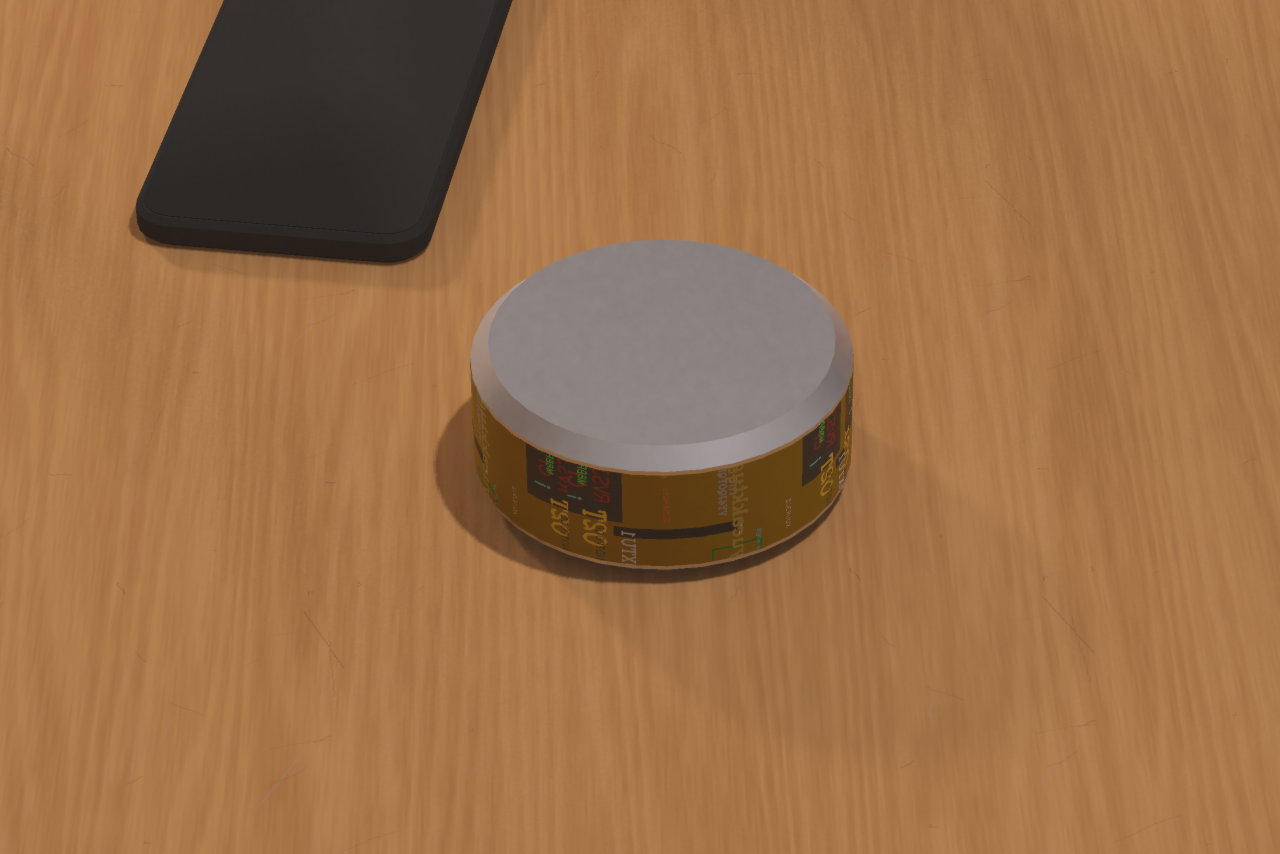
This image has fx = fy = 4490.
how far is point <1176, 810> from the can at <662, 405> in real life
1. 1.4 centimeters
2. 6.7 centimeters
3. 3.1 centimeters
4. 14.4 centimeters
4. 14.4 centimeters
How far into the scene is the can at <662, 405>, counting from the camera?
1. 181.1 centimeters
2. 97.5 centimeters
2. 97.5 centimeters
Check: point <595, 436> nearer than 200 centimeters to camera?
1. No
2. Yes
2. Yes
